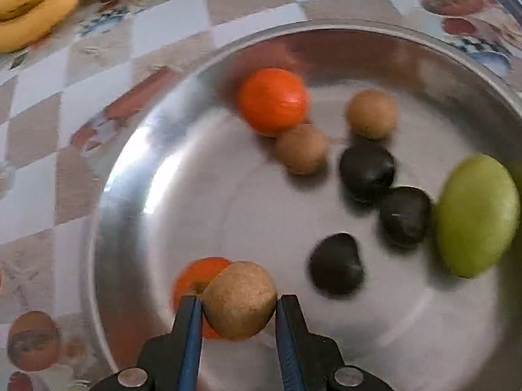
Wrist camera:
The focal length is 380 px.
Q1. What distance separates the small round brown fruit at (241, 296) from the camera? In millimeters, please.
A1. 117

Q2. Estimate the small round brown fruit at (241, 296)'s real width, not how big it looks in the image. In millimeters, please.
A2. 25

